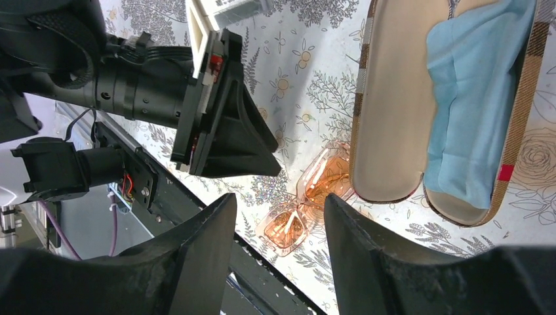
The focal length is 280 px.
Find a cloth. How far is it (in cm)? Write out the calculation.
Pixel: (478, 86)
Endpoints: (433, 88), (512, 106)
Size in the image = √((512 − 433)² + (106 − 88)²) = 81 px
Real size ≈ 5.4 cm
Depth = focal length × real size ÷ size in the image = 280 × 5.4 ÷ 81 = 18.7 cm
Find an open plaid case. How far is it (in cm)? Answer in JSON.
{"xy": [393, 131], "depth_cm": 23.2}
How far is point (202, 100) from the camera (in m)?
0.197
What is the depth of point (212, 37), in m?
0.178
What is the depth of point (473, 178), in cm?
17.1
